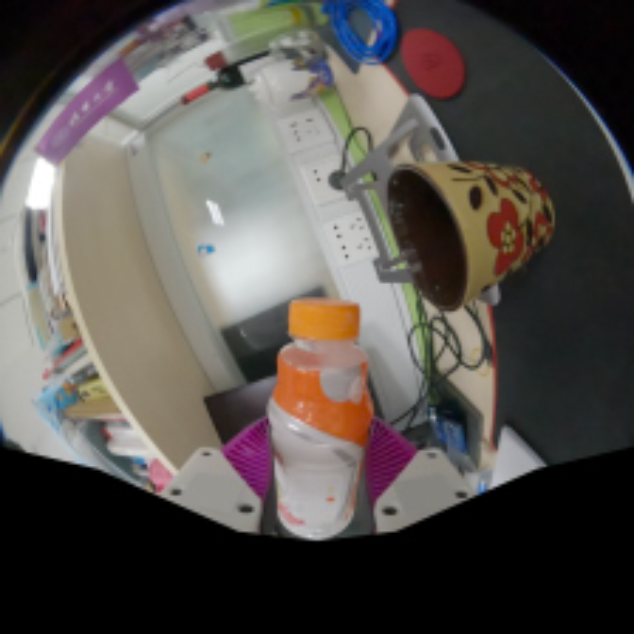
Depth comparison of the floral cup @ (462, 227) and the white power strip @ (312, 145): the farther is the white power strip.
